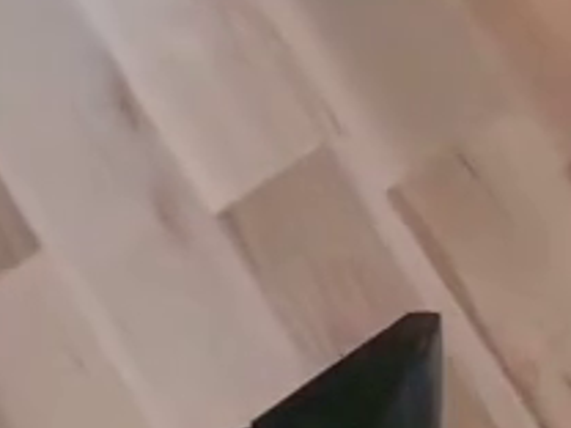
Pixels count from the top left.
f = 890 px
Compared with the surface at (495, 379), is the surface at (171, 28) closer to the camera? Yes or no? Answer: No.
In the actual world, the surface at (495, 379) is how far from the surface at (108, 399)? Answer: 10.6 centimetres.
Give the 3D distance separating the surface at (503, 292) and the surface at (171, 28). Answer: 12.5 centimetres.
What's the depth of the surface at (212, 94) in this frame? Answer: 27.4 centimetres.
